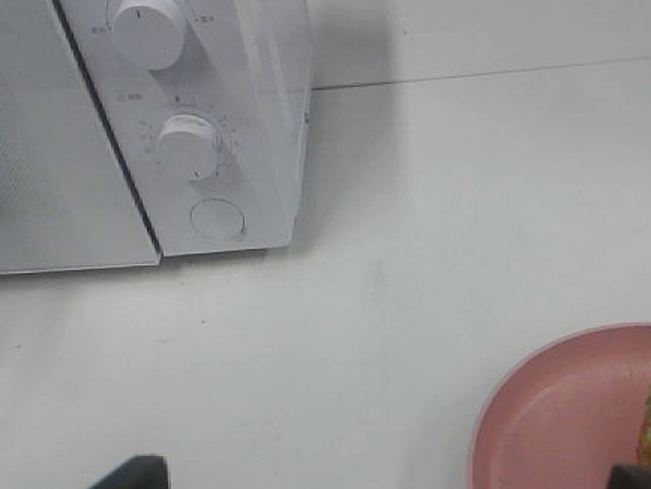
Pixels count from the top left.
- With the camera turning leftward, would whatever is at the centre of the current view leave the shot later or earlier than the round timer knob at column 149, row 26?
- Earlier.
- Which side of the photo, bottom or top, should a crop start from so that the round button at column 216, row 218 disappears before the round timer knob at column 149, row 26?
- Bottom.
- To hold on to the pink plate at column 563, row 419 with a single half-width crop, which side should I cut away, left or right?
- Left.
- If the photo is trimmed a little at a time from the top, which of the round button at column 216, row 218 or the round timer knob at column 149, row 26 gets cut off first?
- The round timer knob.
